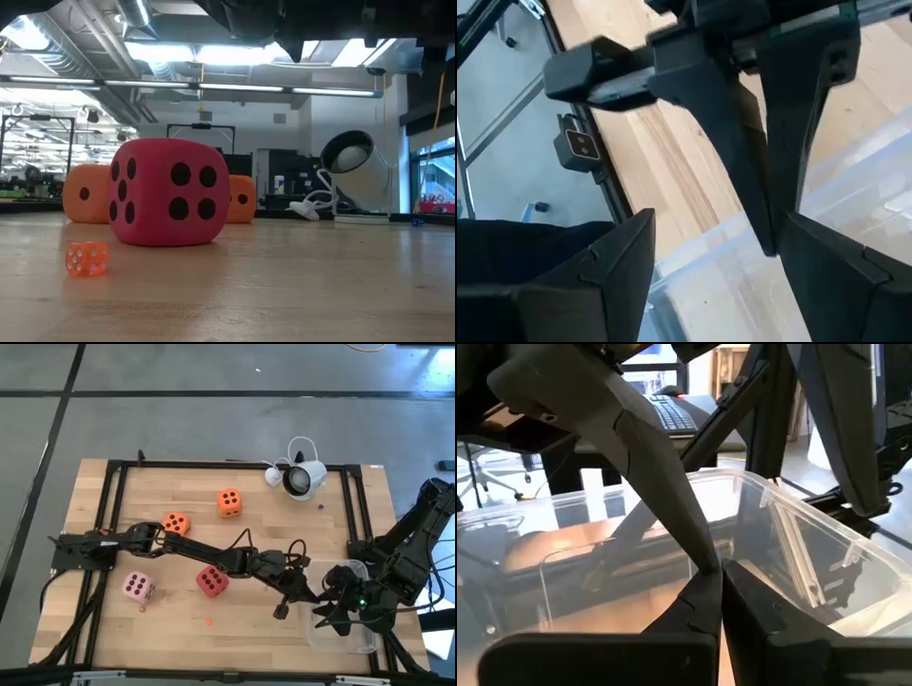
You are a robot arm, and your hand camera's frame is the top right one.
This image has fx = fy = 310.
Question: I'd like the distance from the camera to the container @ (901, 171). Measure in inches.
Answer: around 9.9 inches

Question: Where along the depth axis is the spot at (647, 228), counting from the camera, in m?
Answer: around 0.090 metres

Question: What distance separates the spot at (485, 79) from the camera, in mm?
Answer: around 2223 millimetres

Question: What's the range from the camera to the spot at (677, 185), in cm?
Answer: around 35.8 centimetres

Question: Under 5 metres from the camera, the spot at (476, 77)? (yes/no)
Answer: yes

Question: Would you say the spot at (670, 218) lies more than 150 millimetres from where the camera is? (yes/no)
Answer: yes

